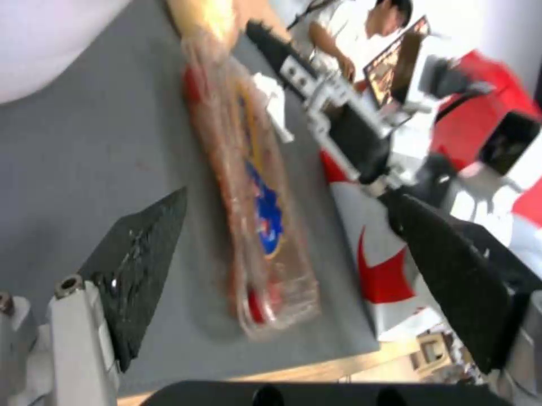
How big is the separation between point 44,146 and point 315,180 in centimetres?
38.4

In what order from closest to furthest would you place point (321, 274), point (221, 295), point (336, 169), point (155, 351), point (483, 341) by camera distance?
point (483, 341)
point (155, 351)
point (221, 295)
point (321, 274)
point (336, 169)

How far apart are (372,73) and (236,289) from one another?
1.510 metres

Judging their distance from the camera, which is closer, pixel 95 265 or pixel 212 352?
pixel 95 265

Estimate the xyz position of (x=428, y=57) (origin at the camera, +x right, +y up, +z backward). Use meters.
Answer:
(0.117, 0.080, -0.202)

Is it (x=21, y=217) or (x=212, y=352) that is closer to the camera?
(x=21, y=217)

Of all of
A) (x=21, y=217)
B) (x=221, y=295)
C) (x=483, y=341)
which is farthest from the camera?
(x=221, y=295)

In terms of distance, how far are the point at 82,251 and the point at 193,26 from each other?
0.682 ft

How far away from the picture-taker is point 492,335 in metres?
0.075

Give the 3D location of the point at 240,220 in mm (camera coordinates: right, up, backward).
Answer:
(-22, -11, -204)

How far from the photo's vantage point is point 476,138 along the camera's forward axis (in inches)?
13.33

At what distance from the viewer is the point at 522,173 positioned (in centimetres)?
22.2

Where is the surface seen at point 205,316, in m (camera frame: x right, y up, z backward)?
(-0.045, -0.059, -0.187)

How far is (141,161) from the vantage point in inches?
7.46

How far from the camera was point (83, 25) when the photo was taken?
117 mm

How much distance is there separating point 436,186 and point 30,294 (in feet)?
0.887

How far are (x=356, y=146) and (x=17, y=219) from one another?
0.678ft

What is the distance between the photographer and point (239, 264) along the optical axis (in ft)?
0.658

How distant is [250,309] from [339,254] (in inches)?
10.17

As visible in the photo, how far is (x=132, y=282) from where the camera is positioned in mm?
84

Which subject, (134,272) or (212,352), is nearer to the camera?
(134,272)

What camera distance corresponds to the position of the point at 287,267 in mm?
238

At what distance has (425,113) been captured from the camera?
21.5 cm
